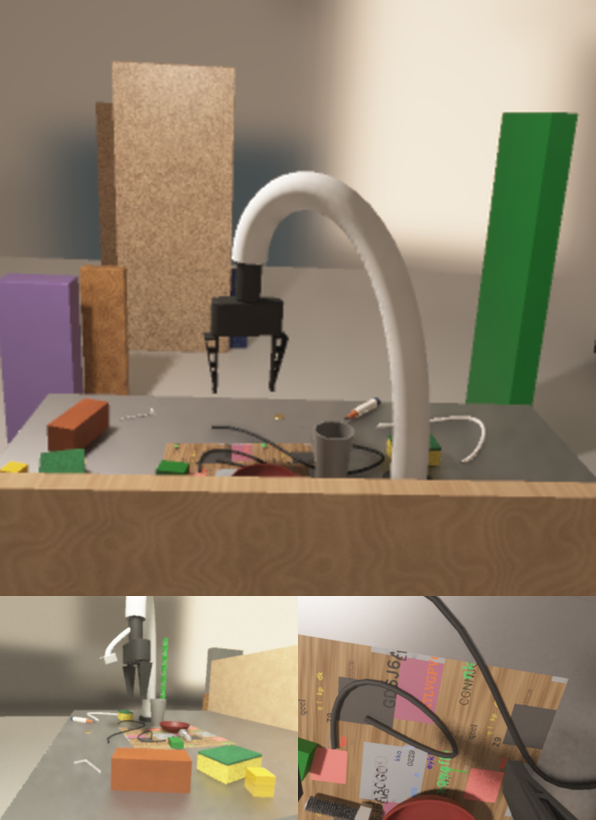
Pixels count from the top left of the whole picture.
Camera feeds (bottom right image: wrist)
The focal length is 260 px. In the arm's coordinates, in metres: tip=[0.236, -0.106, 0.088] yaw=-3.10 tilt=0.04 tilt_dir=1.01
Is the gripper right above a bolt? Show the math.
Bolt: at (338, 809)
Spot straight below the gripper: (418, 688)
Gap right in the image ≈ -0.083 m
Gap up in the image ≈ -0.132 m
Image right, in the arm's axes = (cos(yaw), sin(yaw)) = (cos(-3.10), sin(-3.10)) = (-0.999, -0.042)
Image up, in the arm's axes = (-sin(yaw), cos(yaw)) = (0.042, -0.999)
Move = gap right * image right + gap up * image up = -0.083 * (-0.999, -0.042) + (-0.132) * (0.042, -0.999) = (0.077, 0.135) m
Goal = tip + move = (0.236, -0.106) + (0.077, 0.135) = (0.313, 0.029) m
Length of the move = sqrt(0.077^2 + 0.135^2) = 0.155 m
Lined up (within 0.02 m)? 0.155 >= 0.02, so no
